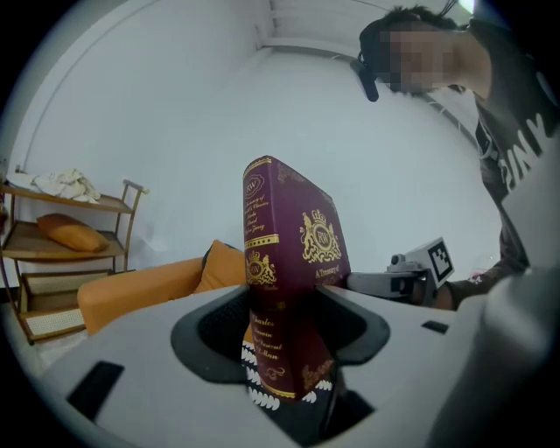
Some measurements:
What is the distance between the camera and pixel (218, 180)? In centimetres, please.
76 cm

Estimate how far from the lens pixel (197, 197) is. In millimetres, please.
765 mm

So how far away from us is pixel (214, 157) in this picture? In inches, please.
30 in

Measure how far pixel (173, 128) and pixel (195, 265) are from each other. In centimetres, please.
87 cm

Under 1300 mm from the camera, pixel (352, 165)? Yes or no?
yes

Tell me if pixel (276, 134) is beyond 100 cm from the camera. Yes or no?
no

